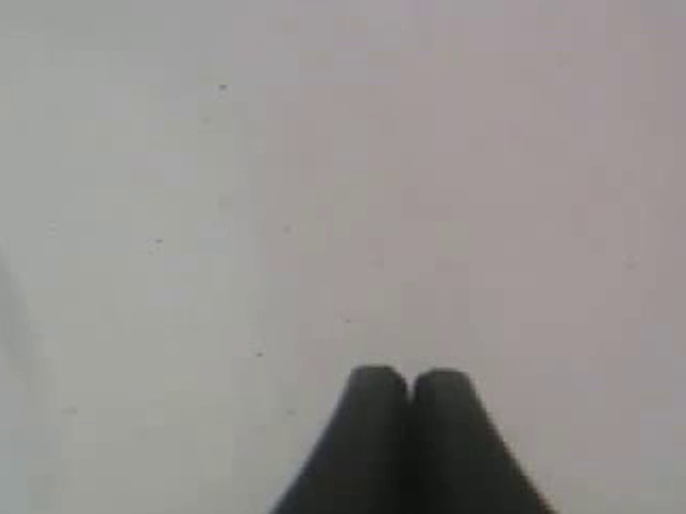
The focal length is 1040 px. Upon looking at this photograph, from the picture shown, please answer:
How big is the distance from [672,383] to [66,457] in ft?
0.582

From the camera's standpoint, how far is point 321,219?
1.007 feet

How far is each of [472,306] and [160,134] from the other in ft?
0.342

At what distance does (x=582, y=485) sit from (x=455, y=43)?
0.442 feet

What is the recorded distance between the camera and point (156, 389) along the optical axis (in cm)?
31.0

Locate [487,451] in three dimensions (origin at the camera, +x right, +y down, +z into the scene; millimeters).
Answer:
(13, 18, 97)

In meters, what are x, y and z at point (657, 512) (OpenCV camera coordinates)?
(0.092, 0.075, 0.306)

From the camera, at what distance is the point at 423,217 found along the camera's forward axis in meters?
0.306

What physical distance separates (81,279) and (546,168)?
0.139 metres

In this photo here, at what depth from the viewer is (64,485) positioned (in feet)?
1.024

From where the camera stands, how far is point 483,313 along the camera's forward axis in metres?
0.306

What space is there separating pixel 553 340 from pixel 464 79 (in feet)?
0.266

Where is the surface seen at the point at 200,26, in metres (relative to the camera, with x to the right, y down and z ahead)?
(-0.041, -0.067, 0.306)

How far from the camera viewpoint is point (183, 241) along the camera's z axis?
1.012ft

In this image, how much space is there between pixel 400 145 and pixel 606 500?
0.394ft

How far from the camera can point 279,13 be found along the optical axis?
0.305 m

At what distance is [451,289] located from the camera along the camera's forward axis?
30.6cm

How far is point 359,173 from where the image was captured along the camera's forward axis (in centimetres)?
30.6
